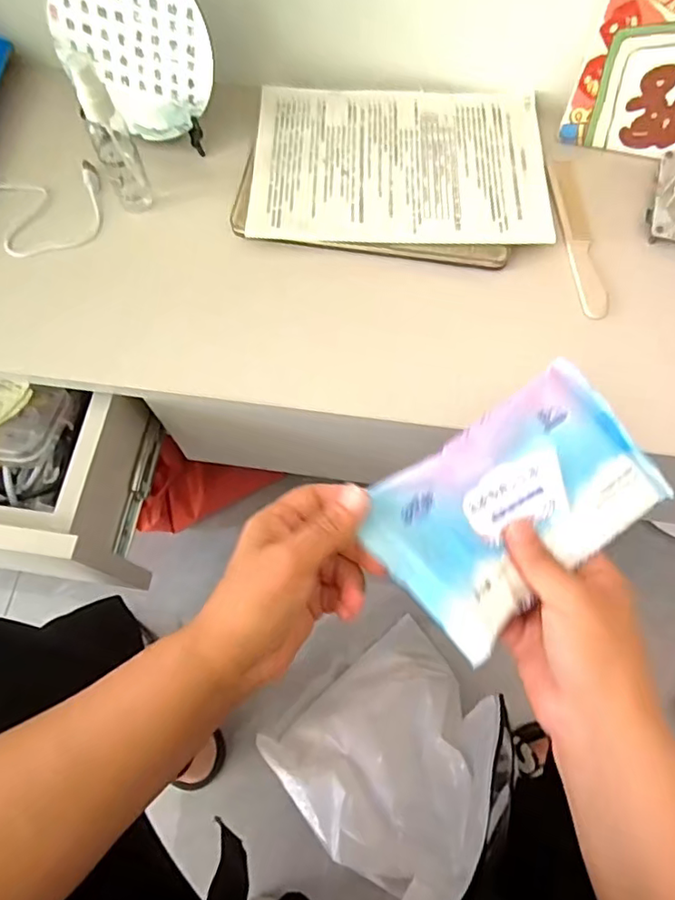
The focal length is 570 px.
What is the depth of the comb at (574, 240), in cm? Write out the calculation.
Endpoints: (557, 161), (599, 320)
Real span ≈ 14.4 cm
Span in the image = √((599 - 557)² + (320 - 161)²) = 164 px
Depth = focal length × real span / span in the image = 570 × 14.4 / 164 = 50.0 cm
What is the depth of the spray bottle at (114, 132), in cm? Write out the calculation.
Endpoints: (71, 54), (143, 210)
Real span ≈ 13.9 cm
Span in the image = √((143 - 71)² + (210 - 54)²) = 172 px
Depth = focal length × real span / span in the image = 570 × 13.9 / 172 = 46.1 cm
